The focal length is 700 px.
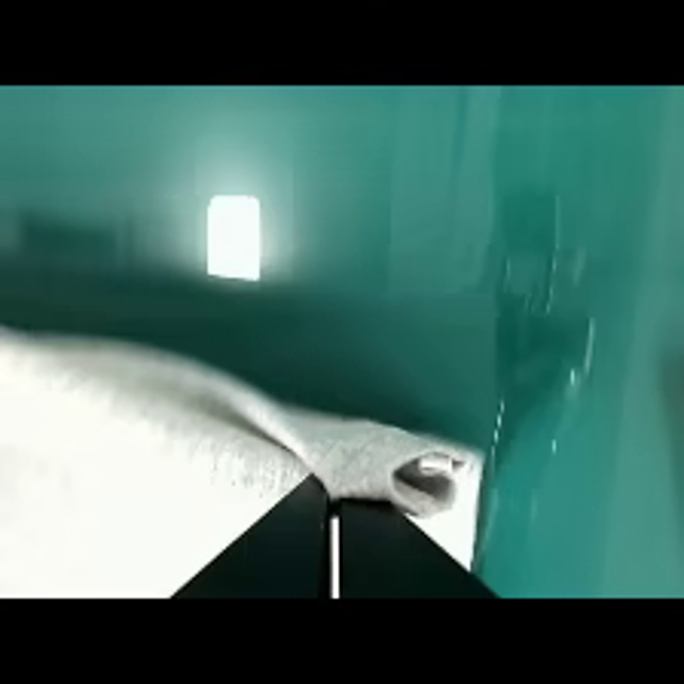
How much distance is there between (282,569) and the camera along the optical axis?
0.367 ft

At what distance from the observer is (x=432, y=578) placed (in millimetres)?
108

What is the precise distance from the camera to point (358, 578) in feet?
0.395

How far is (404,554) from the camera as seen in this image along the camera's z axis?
0.383 ft

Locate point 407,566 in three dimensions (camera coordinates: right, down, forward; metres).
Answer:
(0.018, 0.030, 0.112)

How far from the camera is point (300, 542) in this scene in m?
0.123

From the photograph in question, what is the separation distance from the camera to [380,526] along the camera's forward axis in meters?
0.128

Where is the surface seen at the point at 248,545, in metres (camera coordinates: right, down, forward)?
(-0.008, 0.029, 0.121)

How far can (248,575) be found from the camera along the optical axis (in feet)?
0.360

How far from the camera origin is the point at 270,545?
12.1 cm

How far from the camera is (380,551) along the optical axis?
119mm
